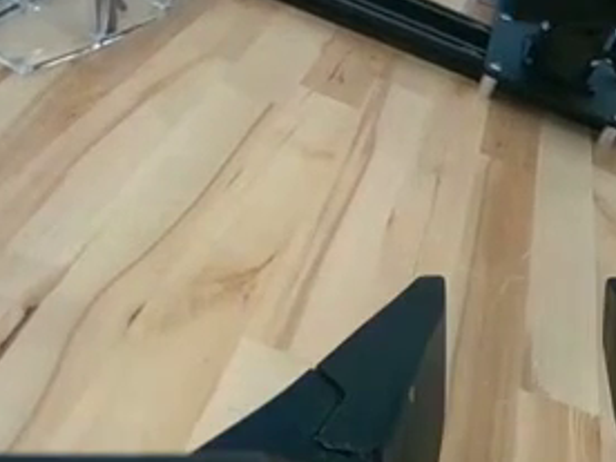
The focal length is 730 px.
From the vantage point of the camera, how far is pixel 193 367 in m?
0.320

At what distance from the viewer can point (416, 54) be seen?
1.880ft

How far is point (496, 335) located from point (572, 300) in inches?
2.58

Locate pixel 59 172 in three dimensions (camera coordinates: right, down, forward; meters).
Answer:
(-0.118, -0.029, 0.385)

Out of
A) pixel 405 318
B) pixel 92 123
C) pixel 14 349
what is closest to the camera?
pixel 405 318

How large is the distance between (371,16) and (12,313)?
1.192ft

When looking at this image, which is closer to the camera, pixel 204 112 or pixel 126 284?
pixel 126 284

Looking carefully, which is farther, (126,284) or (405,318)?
(126,284)

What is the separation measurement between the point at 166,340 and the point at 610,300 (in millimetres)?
253

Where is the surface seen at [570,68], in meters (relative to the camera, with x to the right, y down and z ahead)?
(0.206, -0.129, 0.541)

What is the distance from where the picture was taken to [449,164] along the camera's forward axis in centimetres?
47.5

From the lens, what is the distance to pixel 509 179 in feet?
1.569

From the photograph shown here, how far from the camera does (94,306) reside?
33.1 cm

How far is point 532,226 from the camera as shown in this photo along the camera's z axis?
446mm

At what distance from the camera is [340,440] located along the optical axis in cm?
6.2

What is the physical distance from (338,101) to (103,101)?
147 mm

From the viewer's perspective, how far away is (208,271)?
36.0 cm

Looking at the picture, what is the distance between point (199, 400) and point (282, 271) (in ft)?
0.272

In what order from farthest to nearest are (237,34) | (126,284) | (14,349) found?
(237,34), (126,284), (14,349)

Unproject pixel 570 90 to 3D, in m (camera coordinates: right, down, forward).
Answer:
(0.208, -0.112, 0.546)

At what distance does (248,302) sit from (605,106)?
1.157ft

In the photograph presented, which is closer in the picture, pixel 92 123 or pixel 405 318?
pixel 405 318

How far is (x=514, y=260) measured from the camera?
0.418m
